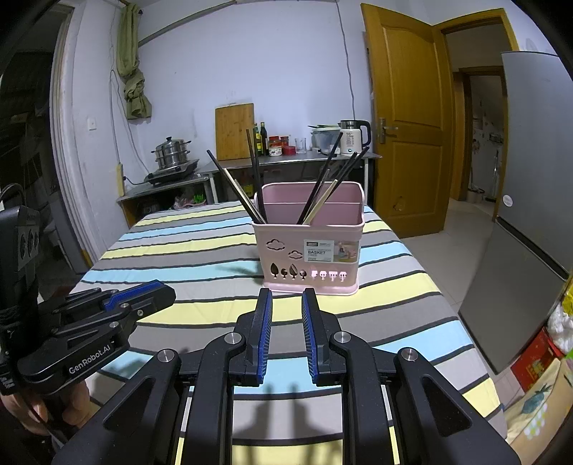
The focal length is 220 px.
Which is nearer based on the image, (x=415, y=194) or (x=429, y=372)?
(x=429, y=372)

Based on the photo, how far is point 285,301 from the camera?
11.94 inches

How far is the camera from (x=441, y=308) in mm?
240

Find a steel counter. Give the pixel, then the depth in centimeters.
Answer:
(287, 161), 126.0 centimeters

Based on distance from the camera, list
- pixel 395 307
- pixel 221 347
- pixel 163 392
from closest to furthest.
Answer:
pixel 163 392
pixel 221 347
pixel 395 307

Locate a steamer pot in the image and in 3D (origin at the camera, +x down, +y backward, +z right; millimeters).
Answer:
(172, 154), at (-585, -1295, -771)

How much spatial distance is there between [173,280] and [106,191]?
1291mm

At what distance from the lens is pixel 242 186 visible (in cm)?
162.3

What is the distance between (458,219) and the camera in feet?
6.409

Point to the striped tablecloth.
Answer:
(186, 250)

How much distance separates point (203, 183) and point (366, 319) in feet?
4.151

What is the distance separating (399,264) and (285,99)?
1.597m

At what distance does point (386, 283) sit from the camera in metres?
0.306

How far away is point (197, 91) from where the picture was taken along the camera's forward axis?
1355 millimetres

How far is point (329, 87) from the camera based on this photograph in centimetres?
141.9

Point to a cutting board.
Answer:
(235, 131)

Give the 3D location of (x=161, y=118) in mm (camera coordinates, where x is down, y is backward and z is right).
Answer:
(-1004, -1413, -1021)

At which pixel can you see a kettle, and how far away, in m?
(353, 141), 1.228 m

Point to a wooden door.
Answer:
(408, 136)

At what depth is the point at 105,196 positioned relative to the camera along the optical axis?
3.571ft

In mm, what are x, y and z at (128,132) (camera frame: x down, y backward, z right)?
(-853, -1274, -1247)

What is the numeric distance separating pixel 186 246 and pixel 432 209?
6.372ft

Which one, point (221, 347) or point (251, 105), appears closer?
point (221, 347)
